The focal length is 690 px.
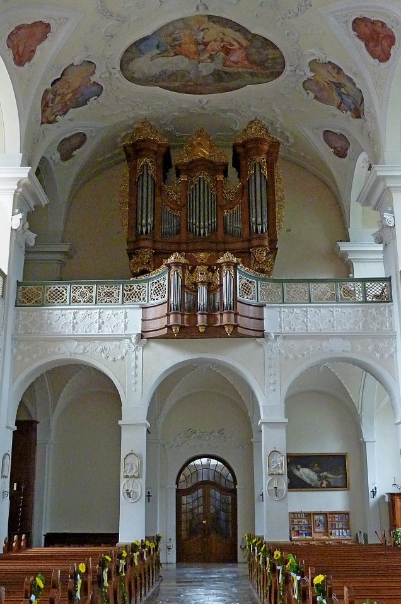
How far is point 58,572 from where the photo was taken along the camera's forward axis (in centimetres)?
657

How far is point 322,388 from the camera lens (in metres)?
20.2

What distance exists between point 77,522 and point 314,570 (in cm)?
1232

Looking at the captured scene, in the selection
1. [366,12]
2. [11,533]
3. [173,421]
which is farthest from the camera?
[173,421]

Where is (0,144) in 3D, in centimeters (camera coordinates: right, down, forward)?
(-464, -366, 1602)

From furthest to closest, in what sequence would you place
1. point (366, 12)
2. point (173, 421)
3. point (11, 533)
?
point (173, 421)
point (11, 533)
point (366, 12)

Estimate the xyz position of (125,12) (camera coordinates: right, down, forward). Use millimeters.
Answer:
(-1646, -6374, 15244)

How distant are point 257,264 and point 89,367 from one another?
551 centimetres

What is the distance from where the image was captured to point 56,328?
15.7 m

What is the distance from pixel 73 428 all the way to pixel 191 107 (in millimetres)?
9657

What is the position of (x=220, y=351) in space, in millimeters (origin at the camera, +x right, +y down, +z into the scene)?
(449, 1128, 15576)

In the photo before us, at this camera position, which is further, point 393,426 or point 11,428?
point 393,426

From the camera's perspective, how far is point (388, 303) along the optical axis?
51.7ft

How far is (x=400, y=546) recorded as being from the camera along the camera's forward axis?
13.9 m

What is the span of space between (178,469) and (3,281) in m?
8.11

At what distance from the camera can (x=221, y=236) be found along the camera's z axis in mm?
17321

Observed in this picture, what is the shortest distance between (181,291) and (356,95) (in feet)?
20.7

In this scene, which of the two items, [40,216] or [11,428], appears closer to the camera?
[11,428]

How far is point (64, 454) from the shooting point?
19709 mm

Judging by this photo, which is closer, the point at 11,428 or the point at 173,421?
the point at 11,428

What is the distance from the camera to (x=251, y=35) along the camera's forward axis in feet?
53.0

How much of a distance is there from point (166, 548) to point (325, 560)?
32.8 feet

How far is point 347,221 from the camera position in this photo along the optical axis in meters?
19.8
